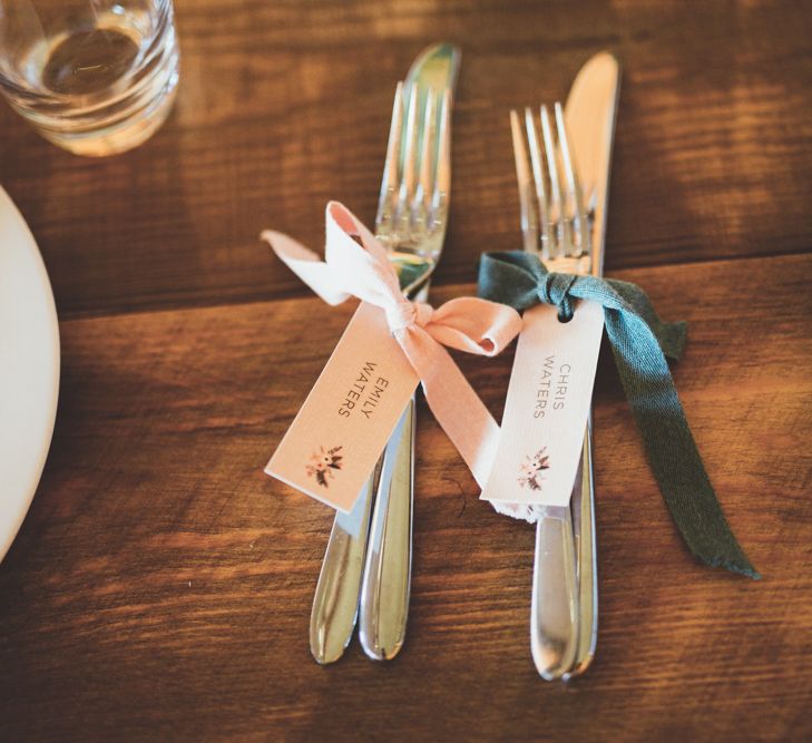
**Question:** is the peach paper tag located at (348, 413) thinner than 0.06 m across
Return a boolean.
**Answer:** true

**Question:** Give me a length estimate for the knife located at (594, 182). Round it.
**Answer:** 0.24 m

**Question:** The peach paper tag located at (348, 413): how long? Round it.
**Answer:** 0.07 m

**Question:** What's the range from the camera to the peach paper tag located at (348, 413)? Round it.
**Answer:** 0.45 m

